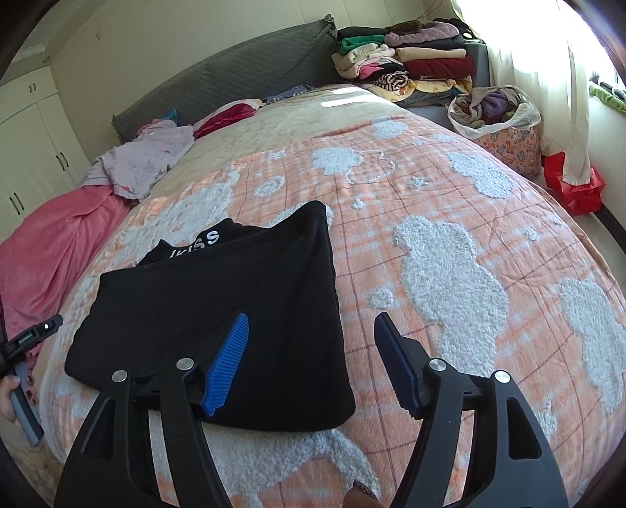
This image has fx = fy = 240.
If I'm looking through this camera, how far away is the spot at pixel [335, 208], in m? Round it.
It's about 0.30 m away.
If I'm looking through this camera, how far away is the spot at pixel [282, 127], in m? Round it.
It's about 0.75 m away.
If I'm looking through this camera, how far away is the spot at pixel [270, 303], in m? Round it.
It's about 0.20 m away.
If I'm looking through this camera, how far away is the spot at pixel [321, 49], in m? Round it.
It's about 1.34 m away.
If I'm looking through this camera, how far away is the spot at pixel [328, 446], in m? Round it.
It's about 0.12 m away.
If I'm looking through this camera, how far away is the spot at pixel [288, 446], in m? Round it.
It's about 0.13 m away.
